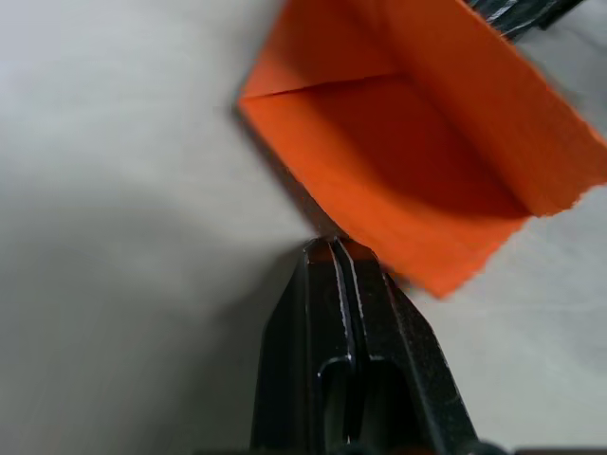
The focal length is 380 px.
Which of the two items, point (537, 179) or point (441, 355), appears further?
point (537, 179)

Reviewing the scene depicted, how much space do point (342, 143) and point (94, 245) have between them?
71 millimetres

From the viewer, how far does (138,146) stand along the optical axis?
104 millimetres

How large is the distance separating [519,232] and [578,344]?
0.109 feet

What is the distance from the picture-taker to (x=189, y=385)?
0.079 m

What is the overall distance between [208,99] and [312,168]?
0.136 ft

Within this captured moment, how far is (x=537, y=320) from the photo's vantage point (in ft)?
0.329

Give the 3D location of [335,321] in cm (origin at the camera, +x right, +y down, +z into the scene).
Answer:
(0.5, 1.6, 6.3)

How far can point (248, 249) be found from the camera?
0.098 m

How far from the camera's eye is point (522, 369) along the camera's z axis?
0.306 feet

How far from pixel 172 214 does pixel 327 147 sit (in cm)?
4.7

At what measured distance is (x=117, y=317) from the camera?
0.083 m

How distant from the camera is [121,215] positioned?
9.4 cm

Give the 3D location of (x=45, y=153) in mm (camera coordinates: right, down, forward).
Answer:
(-68, -19, 97)

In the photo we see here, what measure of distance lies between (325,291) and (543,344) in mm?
69

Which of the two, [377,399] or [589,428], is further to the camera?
[589,428]

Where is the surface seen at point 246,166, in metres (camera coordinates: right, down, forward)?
(-0.017, -0.018, 0.109)

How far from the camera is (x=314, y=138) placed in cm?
10.8

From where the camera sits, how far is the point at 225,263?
95 mm

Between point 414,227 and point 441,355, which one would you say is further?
point 414,227

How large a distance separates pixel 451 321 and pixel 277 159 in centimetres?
6.4
